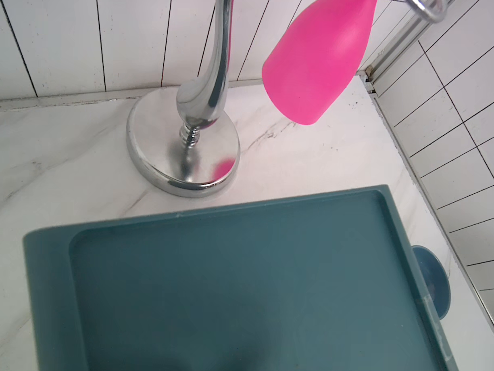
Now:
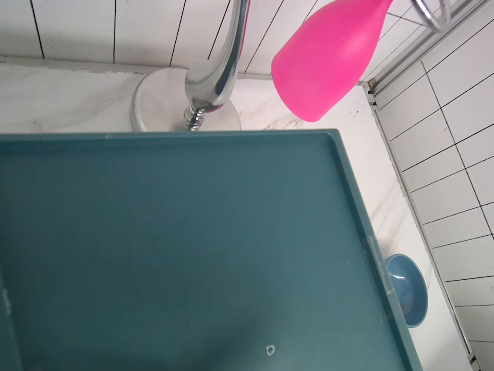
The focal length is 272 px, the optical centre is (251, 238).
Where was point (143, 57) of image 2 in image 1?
[134, 81]
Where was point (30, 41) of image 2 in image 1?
[21, 82]
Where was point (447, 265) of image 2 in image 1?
[467, 249]
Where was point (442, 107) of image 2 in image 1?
[445, 86]
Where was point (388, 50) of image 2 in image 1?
[382, 35]
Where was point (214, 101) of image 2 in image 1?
[209, 117]
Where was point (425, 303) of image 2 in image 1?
[447, 292]
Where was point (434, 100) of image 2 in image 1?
[436, 80]
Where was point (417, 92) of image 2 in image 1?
[417, 74]
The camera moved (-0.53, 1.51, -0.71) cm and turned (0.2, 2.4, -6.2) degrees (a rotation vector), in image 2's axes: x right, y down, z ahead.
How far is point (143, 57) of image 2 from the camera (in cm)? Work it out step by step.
In image 1: (134, 81)
Lens distortion: small, but non-square pixels can throw off triangulation
Depth ≈ 38.8 cm
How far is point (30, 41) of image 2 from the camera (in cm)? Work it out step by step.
In image 1: (21, 82)
Lens distortion: small, but non-square pixels can throw off triangulation
Depth ≈ 31.3 cm
